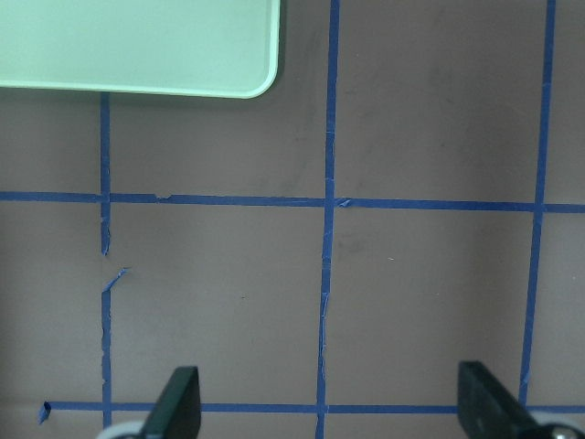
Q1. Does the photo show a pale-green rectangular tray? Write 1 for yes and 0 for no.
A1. 1

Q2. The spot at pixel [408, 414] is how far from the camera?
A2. 495 millimetres

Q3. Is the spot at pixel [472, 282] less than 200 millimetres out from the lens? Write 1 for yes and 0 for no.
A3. 0

